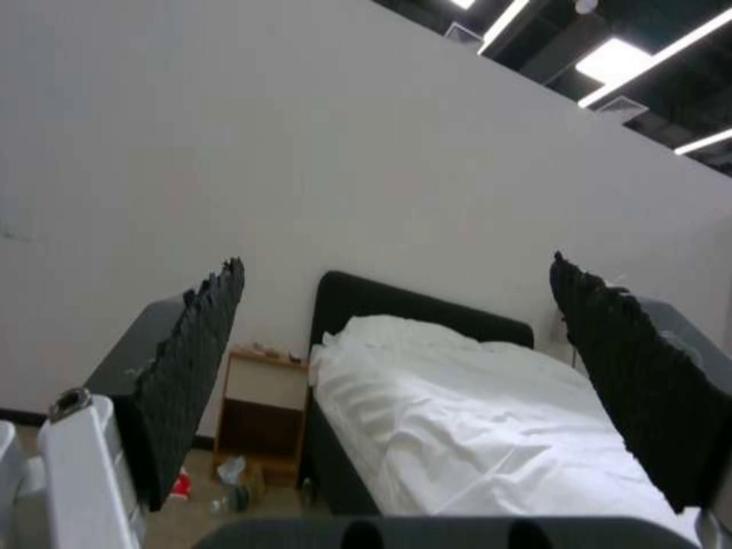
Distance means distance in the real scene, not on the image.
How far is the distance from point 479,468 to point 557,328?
234.1 centimetres

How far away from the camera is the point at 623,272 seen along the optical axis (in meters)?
2.842

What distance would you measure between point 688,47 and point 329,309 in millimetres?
4846

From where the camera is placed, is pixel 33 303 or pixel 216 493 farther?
pixel 33 303

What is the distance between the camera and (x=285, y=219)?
2.104 m

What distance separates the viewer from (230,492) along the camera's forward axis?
1.602 metres

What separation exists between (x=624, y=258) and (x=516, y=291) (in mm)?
1028

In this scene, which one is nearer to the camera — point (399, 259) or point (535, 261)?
point (399, 259)

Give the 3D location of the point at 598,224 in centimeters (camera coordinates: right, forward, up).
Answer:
(173.9, 278.4, 27.3)

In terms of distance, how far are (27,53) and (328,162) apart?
4.882 feet

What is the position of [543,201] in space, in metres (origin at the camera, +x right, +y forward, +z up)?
(1.253, 2.636, 0.381)

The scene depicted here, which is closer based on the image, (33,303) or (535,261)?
(33,303)

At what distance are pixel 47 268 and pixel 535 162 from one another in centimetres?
291.9

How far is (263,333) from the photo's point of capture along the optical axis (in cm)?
205.7

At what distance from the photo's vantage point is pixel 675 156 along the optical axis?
9.826 ft

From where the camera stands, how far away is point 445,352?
1.763 metres

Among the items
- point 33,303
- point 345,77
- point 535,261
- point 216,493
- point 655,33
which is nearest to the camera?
point 216,493

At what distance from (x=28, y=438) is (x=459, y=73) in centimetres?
273.0

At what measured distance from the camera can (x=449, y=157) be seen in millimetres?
2422

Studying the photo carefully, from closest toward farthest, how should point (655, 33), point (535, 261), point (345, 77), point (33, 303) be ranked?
1. point (33, 303)
2. point (345, 77)
3. point (535, 261)
4. point (655, 33)

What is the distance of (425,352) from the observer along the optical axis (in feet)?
5.711

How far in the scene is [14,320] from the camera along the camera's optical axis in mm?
1736

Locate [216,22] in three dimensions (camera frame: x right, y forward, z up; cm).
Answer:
(-82.1, 201.3, 102.3)
